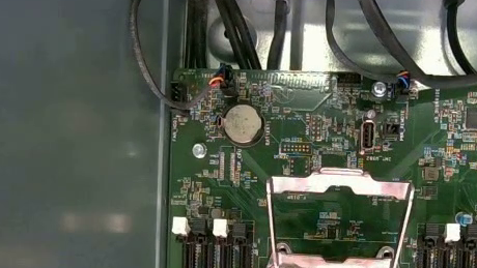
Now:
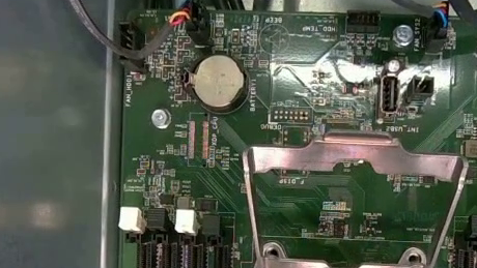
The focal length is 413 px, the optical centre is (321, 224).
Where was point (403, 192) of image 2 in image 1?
[380, 205]
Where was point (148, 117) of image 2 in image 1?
[190, 149]
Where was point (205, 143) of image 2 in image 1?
[232, 169]
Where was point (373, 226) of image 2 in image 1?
[357, 230]
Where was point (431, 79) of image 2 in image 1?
[399, 123]
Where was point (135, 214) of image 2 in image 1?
[183, 222]
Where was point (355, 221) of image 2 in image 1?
[343, 227]
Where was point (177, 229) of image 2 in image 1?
[214, 233]
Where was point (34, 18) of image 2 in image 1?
[122, 89]
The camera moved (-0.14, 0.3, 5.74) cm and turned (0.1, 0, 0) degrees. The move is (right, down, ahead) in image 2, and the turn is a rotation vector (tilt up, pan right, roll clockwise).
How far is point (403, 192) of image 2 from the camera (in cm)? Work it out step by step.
Same point in image 1: (380, 205)
Lens distortion: small
Without the rotation = (380, 205) rotated by (-0.1, 0, 0) degrees = (380, 206)
Shift in x = 380 - 403 = -23 px
Pixels from centre = 380 - 321 = 59 px
Depth = (focal length * move right - pixels from centre * move ahead) / shift = (413 * (-0.14) - 59 * 5.74) / (-23) = (-57.82 - 338.66) / (-23) = -396.48 / (-23) = 17.2 cm
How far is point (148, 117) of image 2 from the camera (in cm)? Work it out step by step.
Same point in image 1: (190, 149)
Lens distortion: small
Without the rotation = (190, 149) rotated by (-0.1, 0, 0) degrees = (190, 150)
Shift in x = 190 - 148 = 42 px
Pixels from centre = 190 - 321 = -131 px
Depth = (focal length * move right - pixels from centre * move ahead) / shift = (413 * (-0.14) - (-131) * 5.74) / 42 = (-57.82 - (-751.94)) / 42 = 694.12 / 42 = 16.5 cm
